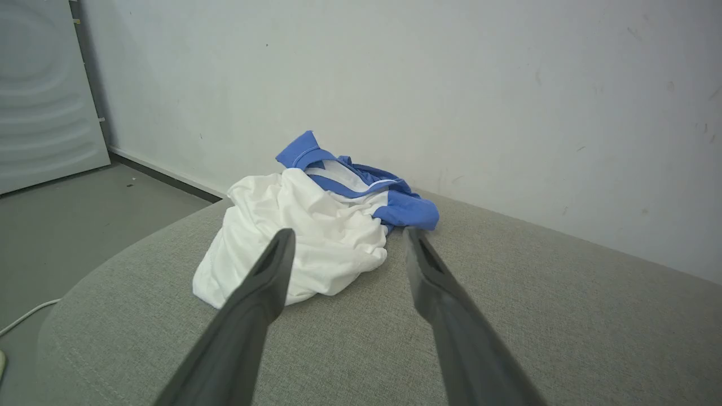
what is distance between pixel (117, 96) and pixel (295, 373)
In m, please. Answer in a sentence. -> The straight-line distance between pixel (117, 96) and pixel (295, 373) is 1.498 m.
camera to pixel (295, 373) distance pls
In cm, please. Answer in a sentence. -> Relative to the camera, pixel (295, 373) sits at a depth of 20.8 cm.
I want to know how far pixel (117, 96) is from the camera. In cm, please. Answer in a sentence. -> Pixel (117, 96) is at a depth of 116.6 cm.
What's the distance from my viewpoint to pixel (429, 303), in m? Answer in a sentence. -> Measured from the camera, pixel (429, 303) is 0.076 m away.
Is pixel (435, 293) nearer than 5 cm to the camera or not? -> no
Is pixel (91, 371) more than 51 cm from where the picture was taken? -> no
